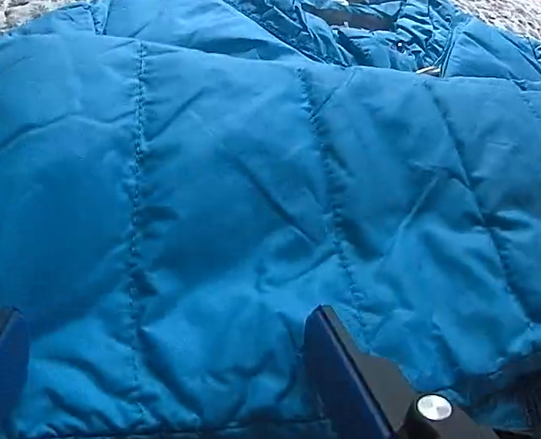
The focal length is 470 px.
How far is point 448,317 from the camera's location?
148mm

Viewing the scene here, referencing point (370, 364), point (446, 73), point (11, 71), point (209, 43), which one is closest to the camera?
point (370, 364)

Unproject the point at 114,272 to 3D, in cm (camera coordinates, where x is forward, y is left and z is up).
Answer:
(12.8, 4.4, -1.5)

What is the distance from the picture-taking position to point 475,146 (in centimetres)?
19.0

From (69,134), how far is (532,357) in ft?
0.582

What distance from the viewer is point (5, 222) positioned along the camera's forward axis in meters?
0.122

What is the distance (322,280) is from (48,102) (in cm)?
10.7

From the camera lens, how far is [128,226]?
0.442ft

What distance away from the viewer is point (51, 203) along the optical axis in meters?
0.129

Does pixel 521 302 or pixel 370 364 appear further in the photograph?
pixel 521 302

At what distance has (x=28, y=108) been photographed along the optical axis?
0.140 meters

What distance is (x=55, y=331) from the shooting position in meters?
0.116

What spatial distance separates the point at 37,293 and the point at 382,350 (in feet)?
0.335

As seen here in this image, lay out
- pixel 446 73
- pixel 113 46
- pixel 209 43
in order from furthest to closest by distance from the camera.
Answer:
pixel 446 73 > pixel 209 43 > pixel 113 46

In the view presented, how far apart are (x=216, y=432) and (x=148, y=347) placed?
0.097 ft

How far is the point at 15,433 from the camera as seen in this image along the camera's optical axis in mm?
99

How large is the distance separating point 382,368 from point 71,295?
0.084 metres

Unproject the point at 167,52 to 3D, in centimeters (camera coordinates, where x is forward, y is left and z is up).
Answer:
(17.4, 3.9, 6.5)

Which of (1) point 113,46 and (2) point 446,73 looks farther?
(2) point 446,73

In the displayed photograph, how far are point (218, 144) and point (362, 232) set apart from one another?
57 millimetres

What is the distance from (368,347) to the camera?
0.451 ft

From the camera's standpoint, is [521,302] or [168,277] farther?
[521,302]

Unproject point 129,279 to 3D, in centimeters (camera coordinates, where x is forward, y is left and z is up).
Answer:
(12.9, 3.9, -1.7)
